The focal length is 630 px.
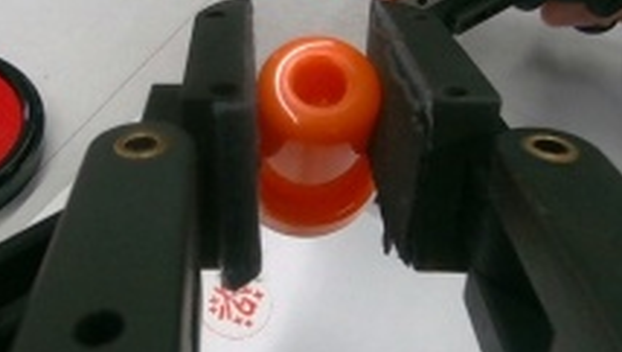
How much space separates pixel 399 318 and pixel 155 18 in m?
0.154

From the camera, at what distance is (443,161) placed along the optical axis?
0.259 feet

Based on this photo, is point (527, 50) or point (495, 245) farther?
point (527, 50)

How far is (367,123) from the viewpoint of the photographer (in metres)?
0.096

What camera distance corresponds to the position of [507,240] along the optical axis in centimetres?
7.4

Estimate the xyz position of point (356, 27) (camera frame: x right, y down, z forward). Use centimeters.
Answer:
(2.1, -6.9, 29.2)

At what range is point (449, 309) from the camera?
218 mm

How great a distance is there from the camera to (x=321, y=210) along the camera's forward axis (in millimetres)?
101

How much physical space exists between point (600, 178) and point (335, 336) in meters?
0.142

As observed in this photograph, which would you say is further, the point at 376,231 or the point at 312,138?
the point at 376,231

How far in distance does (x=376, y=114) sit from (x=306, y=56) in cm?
1.4

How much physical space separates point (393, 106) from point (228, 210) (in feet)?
0.093

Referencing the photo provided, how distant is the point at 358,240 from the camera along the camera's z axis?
8.81 inches

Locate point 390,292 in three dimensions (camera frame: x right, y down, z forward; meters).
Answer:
(0.026, 0.038, 0.215)

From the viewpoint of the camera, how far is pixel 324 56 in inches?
3.74

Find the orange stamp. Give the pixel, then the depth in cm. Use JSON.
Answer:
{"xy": [315, 129], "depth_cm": 9.2}

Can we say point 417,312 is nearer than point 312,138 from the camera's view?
No

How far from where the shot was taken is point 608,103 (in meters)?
0.310
